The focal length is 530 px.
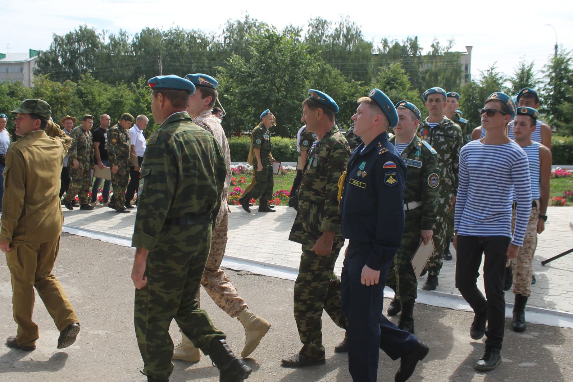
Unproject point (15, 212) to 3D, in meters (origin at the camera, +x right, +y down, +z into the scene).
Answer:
(-2.12, 0.17, 4.05)

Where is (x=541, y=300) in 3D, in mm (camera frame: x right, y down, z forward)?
(2674, 1152, 5598)

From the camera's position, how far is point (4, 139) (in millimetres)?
10897

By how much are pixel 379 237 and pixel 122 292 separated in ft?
11.8

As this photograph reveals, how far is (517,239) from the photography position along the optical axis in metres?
4.29

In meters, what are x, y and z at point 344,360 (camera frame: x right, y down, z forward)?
(0.46, 1.34, 4.19)

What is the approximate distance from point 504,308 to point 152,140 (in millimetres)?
3027

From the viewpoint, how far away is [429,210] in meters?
4.65

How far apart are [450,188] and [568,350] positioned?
2.18m

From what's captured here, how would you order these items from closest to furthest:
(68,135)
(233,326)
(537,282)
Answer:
1. (233,326)
2. (537,282)
3. (68,135)

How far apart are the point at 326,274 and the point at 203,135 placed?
146cm

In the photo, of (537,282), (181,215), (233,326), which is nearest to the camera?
(181,215)

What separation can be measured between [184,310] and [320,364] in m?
1.29

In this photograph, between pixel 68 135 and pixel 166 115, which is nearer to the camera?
pixel 166 115

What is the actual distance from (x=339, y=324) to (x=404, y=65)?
67290mm

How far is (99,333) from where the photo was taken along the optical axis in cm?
466

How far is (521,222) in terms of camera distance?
4309 mm

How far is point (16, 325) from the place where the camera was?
480 cm

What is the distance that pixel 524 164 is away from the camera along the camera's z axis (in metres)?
4.16

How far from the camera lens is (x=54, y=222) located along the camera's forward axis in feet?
14.2

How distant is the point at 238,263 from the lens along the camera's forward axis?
703 centimetres

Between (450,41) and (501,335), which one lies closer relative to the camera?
(501,335)

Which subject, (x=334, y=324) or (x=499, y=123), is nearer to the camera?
(x=499, y=123)
